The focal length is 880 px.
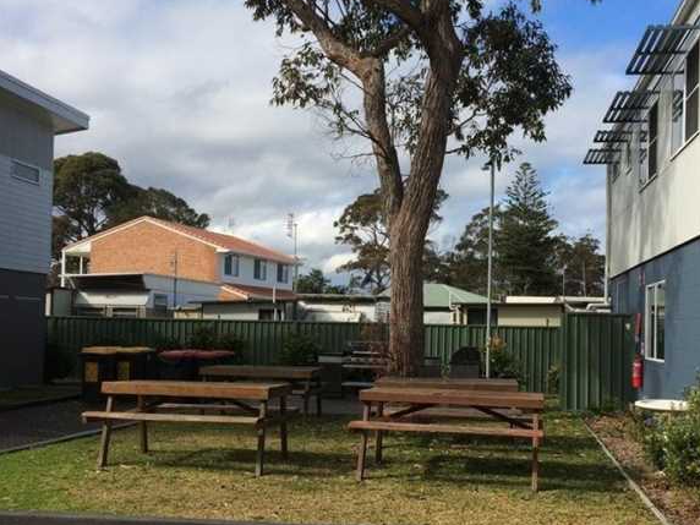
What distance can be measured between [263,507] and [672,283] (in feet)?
24.8

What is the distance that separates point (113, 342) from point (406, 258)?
36.7 feet

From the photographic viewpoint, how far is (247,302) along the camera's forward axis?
3397 centimetres

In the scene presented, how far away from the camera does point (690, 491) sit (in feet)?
23.1

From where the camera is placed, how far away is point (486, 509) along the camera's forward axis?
6.87 m

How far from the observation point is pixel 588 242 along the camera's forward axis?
71874 mm

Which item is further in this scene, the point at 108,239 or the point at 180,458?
the point at 108,239

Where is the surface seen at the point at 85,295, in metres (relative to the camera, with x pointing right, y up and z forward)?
(-10.73, -1.35, 36.08)

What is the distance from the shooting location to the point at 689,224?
1116cm

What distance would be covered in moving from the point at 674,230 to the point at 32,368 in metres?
14.0

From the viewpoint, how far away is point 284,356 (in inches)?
743

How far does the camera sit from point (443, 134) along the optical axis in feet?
40.3

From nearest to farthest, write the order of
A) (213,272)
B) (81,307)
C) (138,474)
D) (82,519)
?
(82,519) < (138,474) < (81,307) < (213,272)

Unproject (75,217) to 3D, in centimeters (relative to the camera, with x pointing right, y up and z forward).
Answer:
(-1991, 326, 6480)

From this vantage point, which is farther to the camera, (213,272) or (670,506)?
(213,272)

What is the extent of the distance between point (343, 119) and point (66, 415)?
6.48m

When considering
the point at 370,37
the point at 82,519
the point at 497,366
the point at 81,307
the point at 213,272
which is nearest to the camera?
the point at 82,519

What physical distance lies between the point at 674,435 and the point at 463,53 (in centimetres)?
859

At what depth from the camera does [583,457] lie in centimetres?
958

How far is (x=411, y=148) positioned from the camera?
15.7m

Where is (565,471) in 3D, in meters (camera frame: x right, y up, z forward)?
(2.13, -2.07, 8.61)

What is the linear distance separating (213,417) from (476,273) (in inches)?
2328

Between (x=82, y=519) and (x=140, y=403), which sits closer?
(x=82, y=519)
